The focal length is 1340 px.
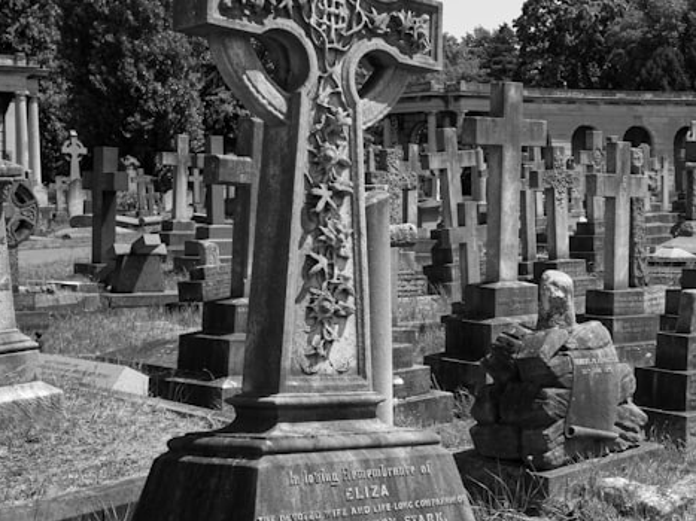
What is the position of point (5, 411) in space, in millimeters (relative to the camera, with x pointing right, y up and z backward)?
(-2089, -922, -8542)

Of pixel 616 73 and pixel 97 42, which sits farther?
pixel 616 73

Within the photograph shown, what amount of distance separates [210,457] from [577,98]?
5743cm

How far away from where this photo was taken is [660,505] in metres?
6.90

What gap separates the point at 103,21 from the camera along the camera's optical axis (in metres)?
43.1

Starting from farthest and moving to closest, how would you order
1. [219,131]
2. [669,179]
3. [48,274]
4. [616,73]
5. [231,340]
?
[616,73] → [219,131] → [669,179] → [48,274] → [231,340]

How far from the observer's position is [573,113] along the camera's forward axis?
60.4m

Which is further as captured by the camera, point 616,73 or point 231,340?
point 616,73

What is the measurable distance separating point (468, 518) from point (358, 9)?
1841 mm

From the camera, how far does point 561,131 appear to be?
60.6 meters

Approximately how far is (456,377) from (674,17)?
65.0 meters

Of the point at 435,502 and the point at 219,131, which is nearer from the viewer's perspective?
the point at 435,502

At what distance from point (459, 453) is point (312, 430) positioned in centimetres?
373

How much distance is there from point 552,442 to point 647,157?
2990cm

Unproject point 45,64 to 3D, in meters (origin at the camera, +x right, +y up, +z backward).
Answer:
(-11.96, 7.82, -54.51)

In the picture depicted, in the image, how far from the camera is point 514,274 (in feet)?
40.0

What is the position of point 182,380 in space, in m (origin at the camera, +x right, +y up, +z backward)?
(-1.32, -0.96, -11.03)

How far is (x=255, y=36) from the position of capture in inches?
177

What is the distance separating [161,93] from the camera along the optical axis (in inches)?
1688

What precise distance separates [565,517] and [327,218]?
10.4ft

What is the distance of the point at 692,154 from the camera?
18.2m

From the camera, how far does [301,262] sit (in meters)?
4.58

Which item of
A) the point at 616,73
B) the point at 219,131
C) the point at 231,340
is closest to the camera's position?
the point at 231,340
